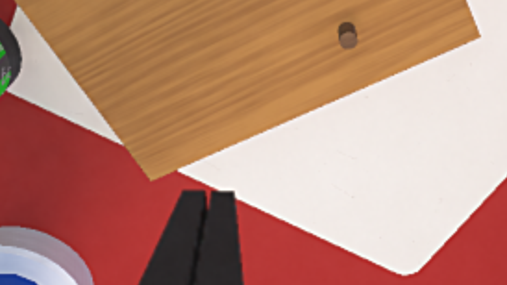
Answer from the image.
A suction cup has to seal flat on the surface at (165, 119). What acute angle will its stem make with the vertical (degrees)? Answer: 0
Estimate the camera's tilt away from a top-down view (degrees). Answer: 32
